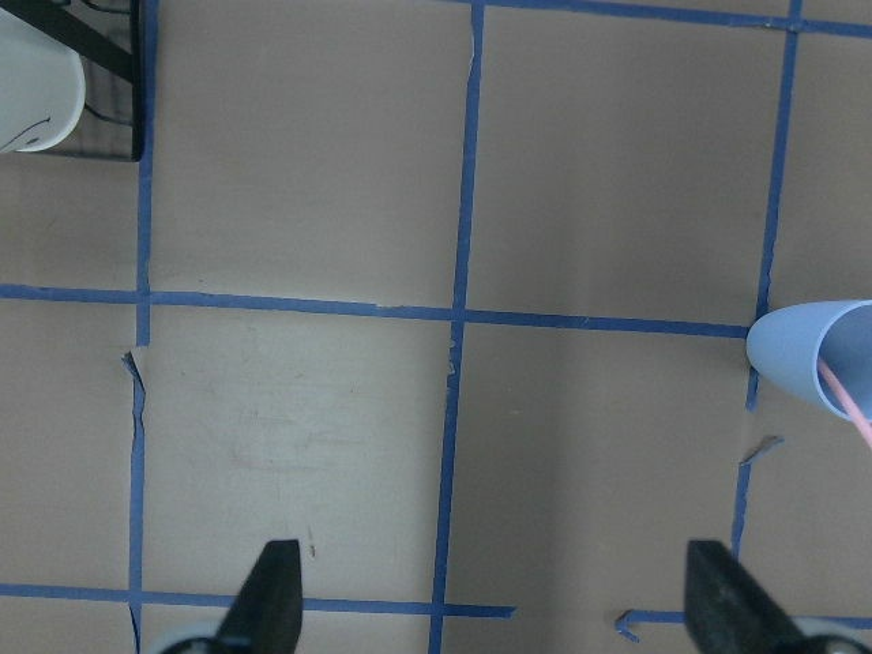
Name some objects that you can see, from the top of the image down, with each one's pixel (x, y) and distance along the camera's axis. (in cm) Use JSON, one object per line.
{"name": "black wire dish rack", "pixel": [108, 36], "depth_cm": 45.3}
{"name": "white cup", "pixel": [42, 85], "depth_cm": 36.0}
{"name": "light blue plastic cup", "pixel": [785, 345], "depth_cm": 43.7}

